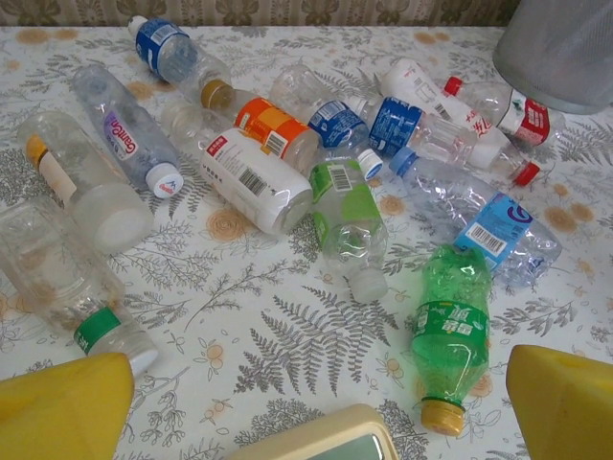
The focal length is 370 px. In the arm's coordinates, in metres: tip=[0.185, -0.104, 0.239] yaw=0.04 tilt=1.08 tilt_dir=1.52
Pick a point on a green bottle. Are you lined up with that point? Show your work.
Green bottle: pixel (451, 327)
Going straight down, the gripper lands at: (267, 450)
Offset right in the image: about 0.138 m
Offset up in the image: about 0.082 m
Image right, in the arm's axes = (cos(yaw), sin(yaw)) = (cos(0.04), sin(0.04)) = (0.999, 0.040)
Image up, in the arm's axes = (-sin(yaw), cos(yaw)) = (-0.040, 0.999)
Move = offset right * image right + offset up * image up = 0.138 * (0.999, 0.040) + 0.082 * (-0.040, 0.999) = (0.135, 0.087) m
Goal = tip + move = (0.185, -0.104) + (0.135, 0.087) = (0.320, -0.017) m
Length of the move = sqrt(0.135^2 + 0.087^2) = 0.161 m
Lined up (within 0.02 m)? 0.161 >= 0.02, so no
